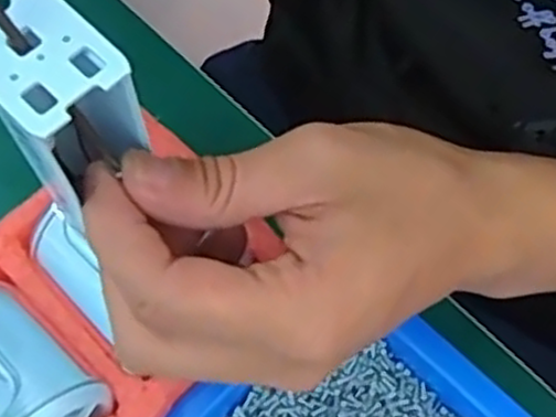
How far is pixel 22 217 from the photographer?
0.956 ft

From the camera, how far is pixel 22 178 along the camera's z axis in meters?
0.361

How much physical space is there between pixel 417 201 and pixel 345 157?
2.2 cm

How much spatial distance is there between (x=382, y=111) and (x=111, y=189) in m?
0.215

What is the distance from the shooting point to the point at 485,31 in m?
0.340

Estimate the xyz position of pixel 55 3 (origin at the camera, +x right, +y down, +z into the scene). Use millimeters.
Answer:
(-48, -45, 177)

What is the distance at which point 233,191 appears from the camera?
0.206 m

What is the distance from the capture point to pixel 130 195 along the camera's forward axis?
0.650ft

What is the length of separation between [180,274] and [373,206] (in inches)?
2.02

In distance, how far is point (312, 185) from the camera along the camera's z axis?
20.5cm

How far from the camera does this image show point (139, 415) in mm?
263

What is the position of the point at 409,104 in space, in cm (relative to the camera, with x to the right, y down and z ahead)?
(6.2, -4.9, 37.7)

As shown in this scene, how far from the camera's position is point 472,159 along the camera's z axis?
224 millimetres

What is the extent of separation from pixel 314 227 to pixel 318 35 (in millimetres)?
256

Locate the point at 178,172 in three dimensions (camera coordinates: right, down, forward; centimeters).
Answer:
(-2.5, -0.9, 20.2)

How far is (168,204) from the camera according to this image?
200 millimetres
